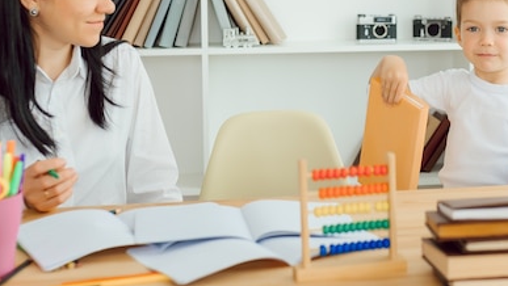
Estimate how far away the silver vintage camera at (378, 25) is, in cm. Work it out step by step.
Opposite edges: (355, 27), (396, 27)
Real size ≈ 16.9 cm
Apparent size = 396 - 355 = 41 px
Focal length ≈ 840 px
Distance = focal length * real size / apparent size = 840 * 16.9 / 41 = 346.2 cm
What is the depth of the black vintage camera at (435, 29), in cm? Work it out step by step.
Opposite edges: (412, 27), (452, 28)
Real size ≈ 16.8 cm
Apparent size = sqrt((452 - 412)^2 + (28 - 27)^2) = 40 px
Distance = focal length * real size / apparent size = 840 * 16.8 / 40 = 352.8 cm
